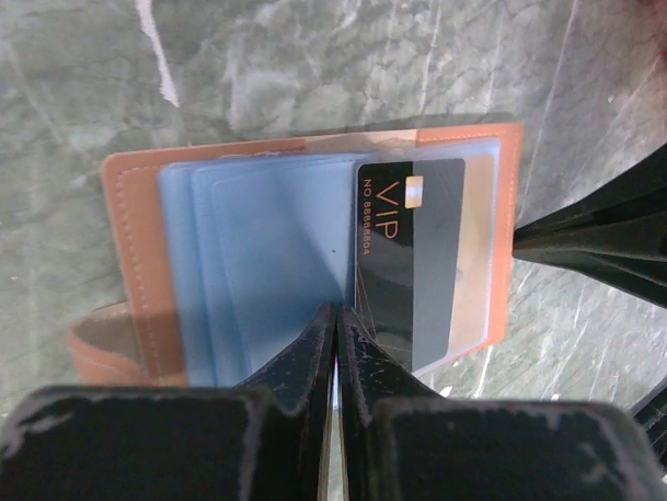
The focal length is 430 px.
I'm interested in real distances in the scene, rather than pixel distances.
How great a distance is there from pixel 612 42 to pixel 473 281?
0.452 ft

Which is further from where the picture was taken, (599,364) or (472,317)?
(599,364)

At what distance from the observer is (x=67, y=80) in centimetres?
10.5

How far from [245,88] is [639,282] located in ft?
0.539

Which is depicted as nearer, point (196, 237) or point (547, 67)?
point (196, 237)

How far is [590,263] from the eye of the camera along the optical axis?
0.173 metres

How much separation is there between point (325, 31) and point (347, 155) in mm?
38

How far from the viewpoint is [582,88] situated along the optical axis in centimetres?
20.3

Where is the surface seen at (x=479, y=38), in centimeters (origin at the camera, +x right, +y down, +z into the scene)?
(5.6, -8.2, 16.5)

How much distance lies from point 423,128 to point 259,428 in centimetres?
14.7

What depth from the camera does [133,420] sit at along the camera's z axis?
33 millimetres

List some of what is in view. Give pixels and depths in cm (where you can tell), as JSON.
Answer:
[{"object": "VIP card", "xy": [412, 249], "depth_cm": 16.2}, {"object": "clear sleeve", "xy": [264, 243]}, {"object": "card holder", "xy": [127, 211], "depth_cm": 11.8}]

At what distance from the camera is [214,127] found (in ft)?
0.409

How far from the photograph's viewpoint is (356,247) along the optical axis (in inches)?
5.88

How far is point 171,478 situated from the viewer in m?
0.030

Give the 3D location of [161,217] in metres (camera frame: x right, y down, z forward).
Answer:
(-0.049, -0.009, 0.122)

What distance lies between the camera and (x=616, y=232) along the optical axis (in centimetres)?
14.6

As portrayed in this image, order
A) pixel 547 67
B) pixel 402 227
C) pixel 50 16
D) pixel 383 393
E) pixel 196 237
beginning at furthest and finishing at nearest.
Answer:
pixel 547 67, pixel 402 227, pixel 196 237, pixel 50 16, pixel 383 393
